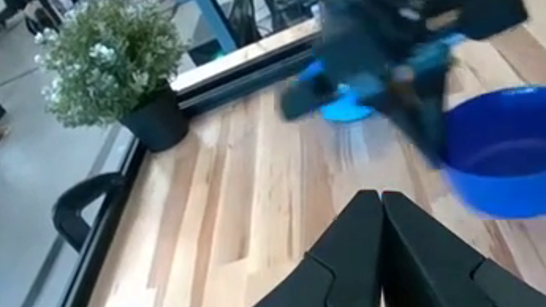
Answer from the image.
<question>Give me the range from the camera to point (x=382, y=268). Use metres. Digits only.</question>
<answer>0.079</answer>
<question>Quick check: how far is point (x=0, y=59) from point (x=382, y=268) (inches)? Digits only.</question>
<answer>232.6</answer>
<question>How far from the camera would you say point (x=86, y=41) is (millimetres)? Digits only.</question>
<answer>645</answer>
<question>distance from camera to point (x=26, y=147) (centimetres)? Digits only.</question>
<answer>391.1</answer>
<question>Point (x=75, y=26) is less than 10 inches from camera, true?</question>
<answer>no</answer>
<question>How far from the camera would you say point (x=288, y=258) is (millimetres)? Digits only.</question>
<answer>472</answer>
